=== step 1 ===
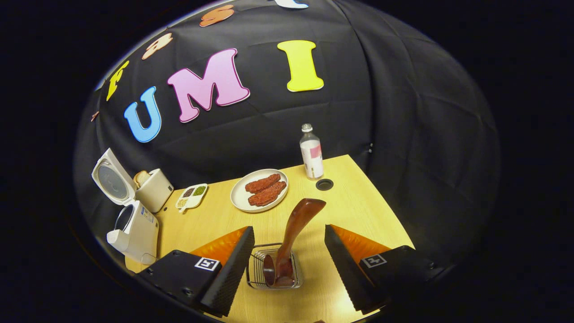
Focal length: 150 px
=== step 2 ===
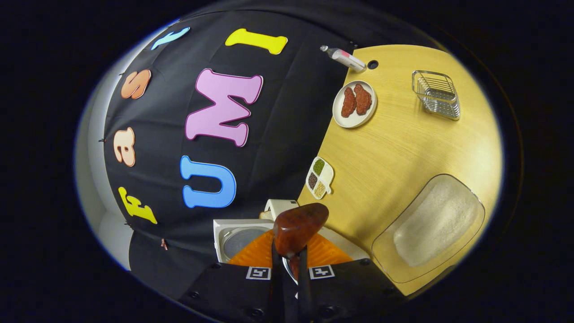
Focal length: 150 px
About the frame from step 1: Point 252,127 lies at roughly 0.585 m from the camera.
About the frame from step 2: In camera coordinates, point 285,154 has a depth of 0.699 m.
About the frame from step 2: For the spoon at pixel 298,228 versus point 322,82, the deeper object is point 322,82.
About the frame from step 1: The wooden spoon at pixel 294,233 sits 0.158 m from the camera.
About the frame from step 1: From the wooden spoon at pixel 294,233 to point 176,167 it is 0.783 m.
